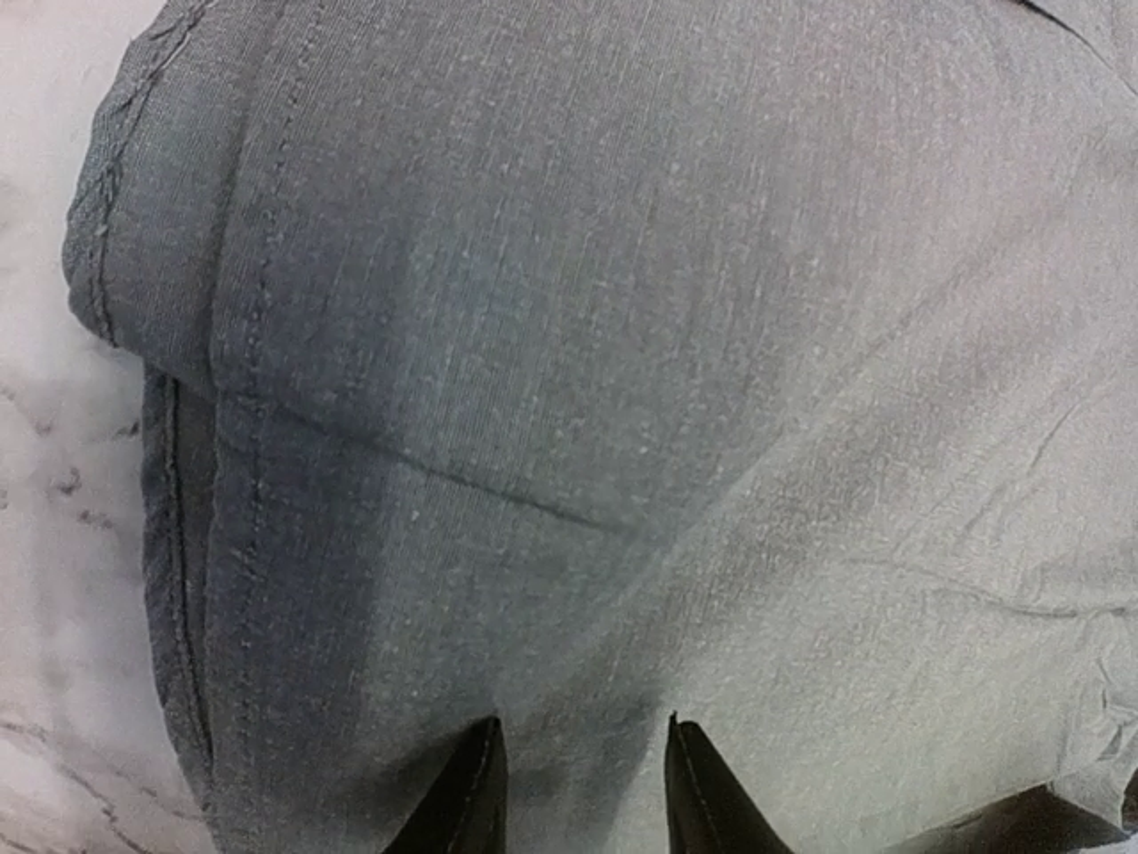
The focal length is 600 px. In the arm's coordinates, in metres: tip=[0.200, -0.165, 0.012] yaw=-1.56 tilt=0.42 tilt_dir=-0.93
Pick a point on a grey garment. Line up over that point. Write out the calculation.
Grey garment: at (630, 363)
Where the gripper would land: (573, 728)
Offset right in the picture ≈ 0.012 m
Offset up in the picture ≈ 0.063 m
Picture right, in the arm's axes = (cos(yaw), sin(yaw)) = (cos(-1.56), sin(-1.56)) = (0.011, -1.000)
Picture up, in the arm's axes = (-sin(yaw), cos(yaw)) = (1.000, 0.011)
Move = offset right × picture right + offset up × picture up = 0.012 × (0.011, -1.000) + 0.063 × (1.000, 0.011) = (0.063, -0.011) m
New position = tip + move = (0.200, -0.165) + (0.063, -0.011) = (0.263, -0.176) m
Length of the move = √(0.063² + (-0.011)²) = 0.064 m
Already lined up (within 0.02 m)? 0.064 ≥ 0.02, so no
